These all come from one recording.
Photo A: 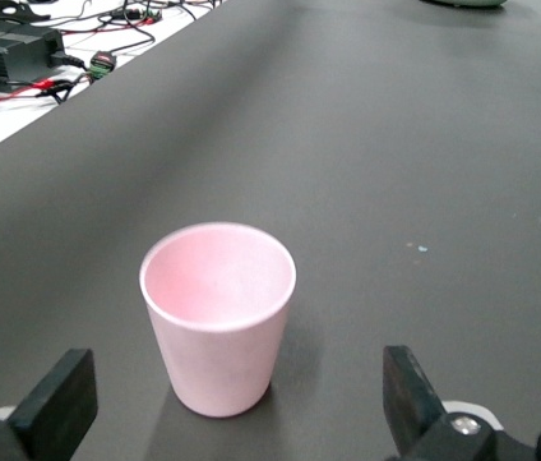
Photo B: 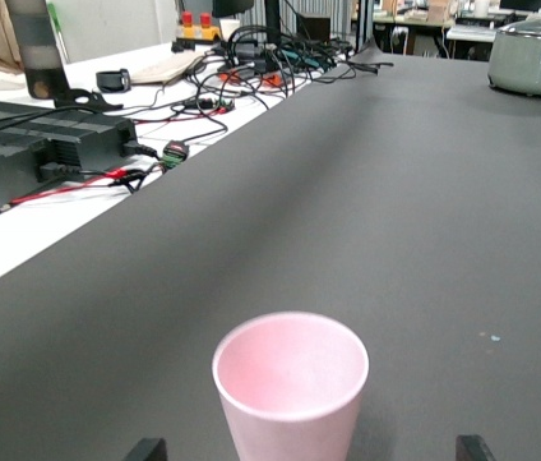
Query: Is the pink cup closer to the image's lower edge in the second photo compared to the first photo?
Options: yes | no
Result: yes
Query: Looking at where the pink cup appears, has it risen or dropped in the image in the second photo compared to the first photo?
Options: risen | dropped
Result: dropped
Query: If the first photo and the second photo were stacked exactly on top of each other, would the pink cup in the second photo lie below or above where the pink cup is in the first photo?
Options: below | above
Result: below
